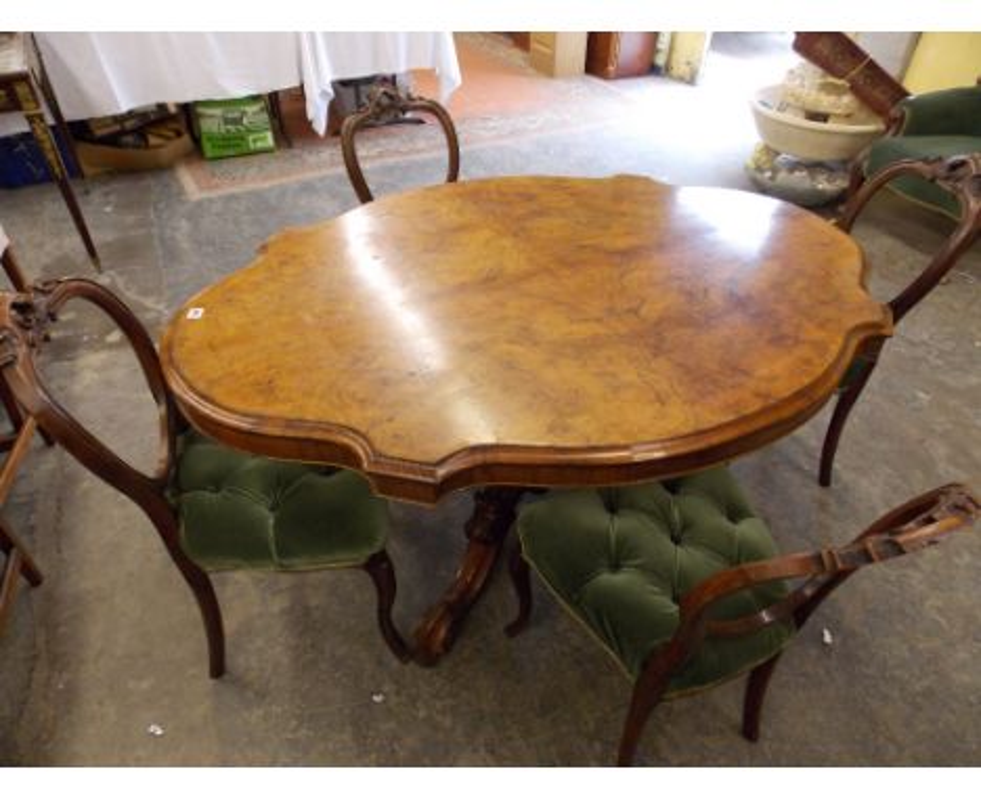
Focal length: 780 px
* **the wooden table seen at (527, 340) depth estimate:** 1.35 meters
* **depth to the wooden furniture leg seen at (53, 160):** 2.34 meters
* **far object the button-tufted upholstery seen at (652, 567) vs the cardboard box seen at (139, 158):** The cardboard box
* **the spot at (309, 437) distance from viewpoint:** 1.23 meters
